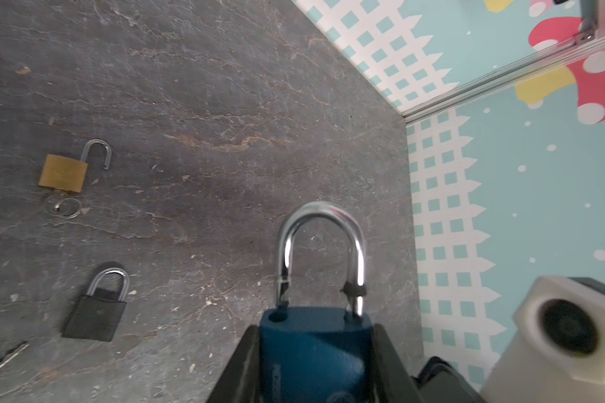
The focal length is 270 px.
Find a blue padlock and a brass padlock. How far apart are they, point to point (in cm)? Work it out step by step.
Blue padlock: pixel (315, 341), depth ~ 8.4 cm
Brass padlock: pixel (63, 176), depth ~ 20.9 cm
Difference across the image ~ 20.3 cm
Depth difference = 20.9 - 8.4 = 12.5 cm
Total distance = sqrt(difference across the image**2 + depth difference**2) = sqrt(20.3**2 + 12.5**2) = 23.8 cm
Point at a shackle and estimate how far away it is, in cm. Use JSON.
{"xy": [315, 209], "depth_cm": 9.2}
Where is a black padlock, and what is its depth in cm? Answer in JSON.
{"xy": [97, 313], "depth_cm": 20.6}
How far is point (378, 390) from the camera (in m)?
0.073
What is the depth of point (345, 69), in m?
0.594
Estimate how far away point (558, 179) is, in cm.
55.6
